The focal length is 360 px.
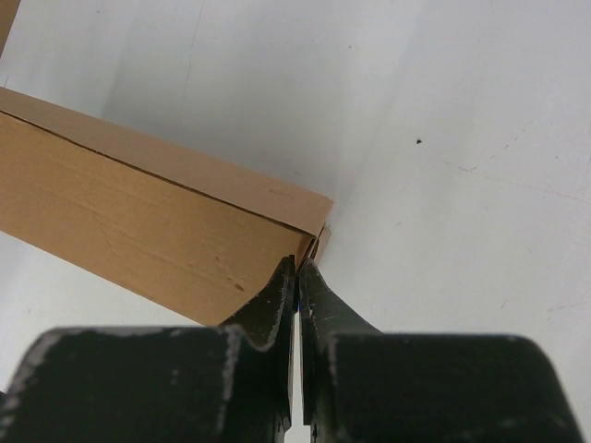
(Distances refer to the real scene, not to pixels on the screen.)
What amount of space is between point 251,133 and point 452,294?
0.244 metres

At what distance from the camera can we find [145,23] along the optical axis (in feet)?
1.205

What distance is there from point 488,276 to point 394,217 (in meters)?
0.101

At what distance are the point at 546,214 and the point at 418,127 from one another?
0.138 metres

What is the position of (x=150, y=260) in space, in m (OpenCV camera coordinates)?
(-0.075, 0.019, 0.182)

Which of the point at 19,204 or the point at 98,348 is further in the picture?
the point at 19,204

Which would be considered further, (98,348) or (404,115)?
(404,115)

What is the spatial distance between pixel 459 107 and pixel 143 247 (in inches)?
11.64

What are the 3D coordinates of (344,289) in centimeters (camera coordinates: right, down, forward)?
(4.3, 6.2, 34.5)

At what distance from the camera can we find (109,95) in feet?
1.222

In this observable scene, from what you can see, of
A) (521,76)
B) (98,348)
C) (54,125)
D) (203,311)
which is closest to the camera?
(98,348)

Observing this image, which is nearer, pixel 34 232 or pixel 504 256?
pixel 34 232

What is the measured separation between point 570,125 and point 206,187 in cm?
32.8

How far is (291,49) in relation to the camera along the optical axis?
13.75 inches

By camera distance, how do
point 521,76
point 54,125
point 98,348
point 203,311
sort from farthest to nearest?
point 521,76, point 54,125, point 203,311, point 98,348

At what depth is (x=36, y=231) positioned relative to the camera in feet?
0.649

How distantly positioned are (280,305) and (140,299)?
12.81 inches

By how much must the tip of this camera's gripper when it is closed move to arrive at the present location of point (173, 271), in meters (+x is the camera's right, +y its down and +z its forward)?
(-0.062, 0.007, 0.029)

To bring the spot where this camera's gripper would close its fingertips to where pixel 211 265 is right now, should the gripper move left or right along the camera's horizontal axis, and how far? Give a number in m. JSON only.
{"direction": "left", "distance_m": 0.041}

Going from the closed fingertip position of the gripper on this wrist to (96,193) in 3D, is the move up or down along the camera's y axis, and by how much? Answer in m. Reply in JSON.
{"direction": "up", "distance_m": 0.033}

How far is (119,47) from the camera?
371 millimetres

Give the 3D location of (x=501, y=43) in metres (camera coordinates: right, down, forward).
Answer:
(0.184, -0.164, 0.325)

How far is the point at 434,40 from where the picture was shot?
33.3 centimetres

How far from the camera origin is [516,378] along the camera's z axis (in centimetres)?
3.1

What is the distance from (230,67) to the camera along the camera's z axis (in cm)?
35.7

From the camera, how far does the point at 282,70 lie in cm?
35.1

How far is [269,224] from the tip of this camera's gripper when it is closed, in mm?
25
